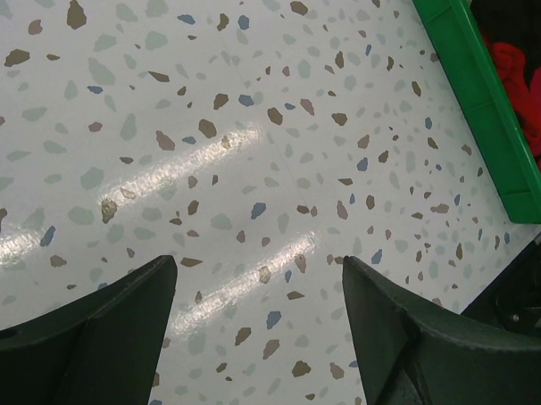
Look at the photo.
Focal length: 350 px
How far off is the surface at [223, 155] from whoever took this picture?
About 32.3 centimeters.

Which is closer: the surface at [335, 169], the surface at [51, 9]?
The surface at [51, 9].

The surface at [241, 317] and the surface at [317, 72]: which is further from the camera?
The surface at [317, 72].

